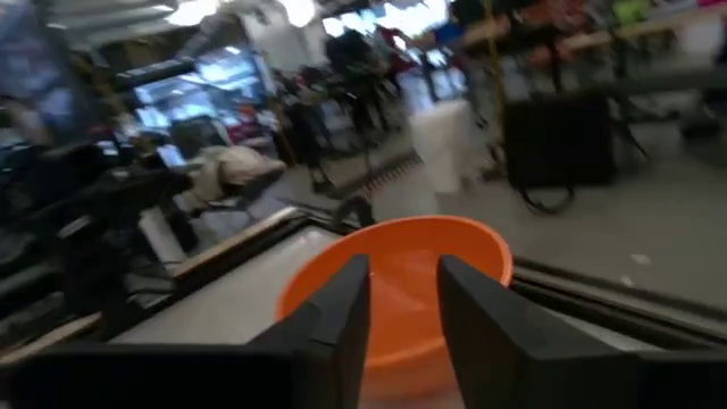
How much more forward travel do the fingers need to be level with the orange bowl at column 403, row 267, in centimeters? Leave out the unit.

28.4

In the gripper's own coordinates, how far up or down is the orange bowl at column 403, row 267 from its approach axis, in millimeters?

down 164

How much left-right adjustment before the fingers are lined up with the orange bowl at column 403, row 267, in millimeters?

right 33

